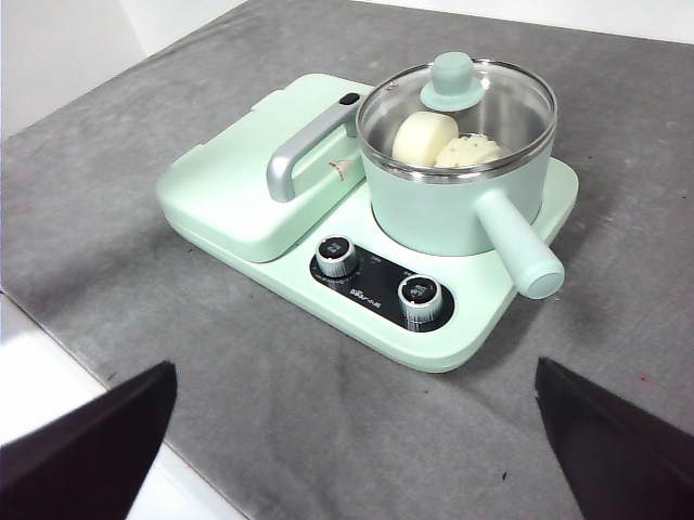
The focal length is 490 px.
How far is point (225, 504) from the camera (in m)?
0.358
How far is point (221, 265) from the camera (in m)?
0.520
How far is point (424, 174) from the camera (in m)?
0.354
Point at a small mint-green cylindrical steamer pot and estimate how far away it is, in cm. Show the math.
Location: (478, 208)
Edge pixels: (367, 180), (544, 173)
Apparent size = sqrt((544 - 367)**2 + (180 - 173)**2) = 177 px
True size ~ 13.7 cm
Depth = focal length * true size / apparent size = 490 * 13.7 / 177 = 37.9 cm
